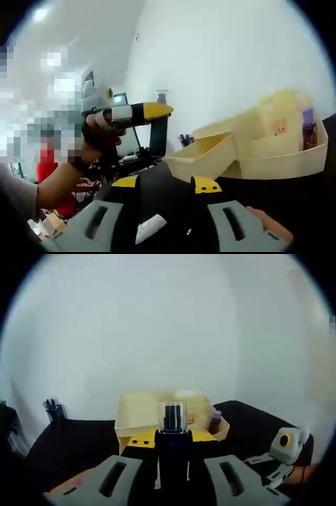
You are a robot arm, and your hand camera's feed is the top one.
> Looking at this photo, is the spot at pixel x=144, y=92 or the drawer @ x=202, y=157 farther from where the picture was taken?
the spot at pixel x=144, y=92
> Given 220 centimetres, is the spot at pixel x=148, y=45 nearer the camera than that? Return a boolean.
true
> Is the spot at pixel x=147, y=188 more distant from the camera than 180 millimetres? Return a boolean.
true
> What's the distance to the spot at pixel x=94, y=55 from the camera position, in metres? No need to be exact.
1.19 metres
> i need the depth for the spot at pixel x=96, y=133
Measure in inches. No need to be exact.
7 inches
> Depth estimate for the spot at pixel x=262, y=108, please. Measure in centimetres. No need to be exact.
20 centimetres
